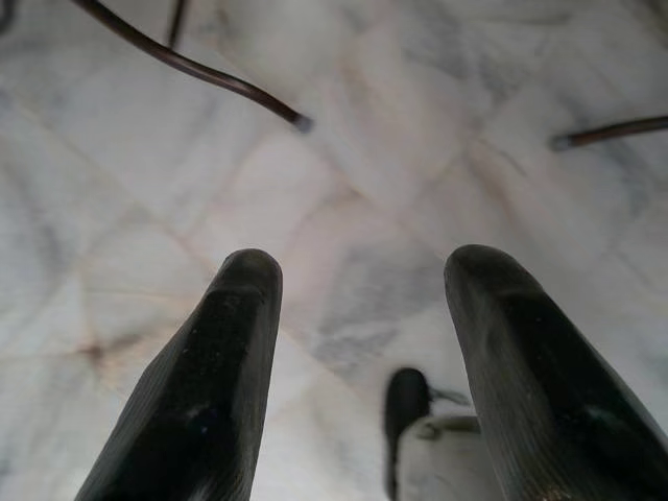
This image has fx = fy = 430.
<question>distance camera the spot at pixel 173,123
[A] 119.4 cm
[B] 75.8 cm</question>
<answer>B</answer>
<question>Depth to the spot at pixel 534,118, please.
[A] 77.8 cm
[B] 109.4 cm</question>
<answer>A</answer>
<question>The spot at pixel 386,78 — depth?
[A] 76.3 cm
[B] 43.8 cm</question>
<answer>A</answer>
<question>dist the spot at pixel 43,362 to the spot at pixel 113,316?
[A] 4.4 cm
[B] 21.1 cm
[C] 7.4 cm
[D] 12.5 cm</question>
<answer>D</answer>
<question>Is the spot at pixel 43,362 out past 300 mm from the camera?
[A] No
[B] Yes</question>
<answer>B</answer>
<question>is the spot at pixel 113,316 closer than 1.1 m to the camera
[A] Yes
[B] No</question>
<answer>A</answer>
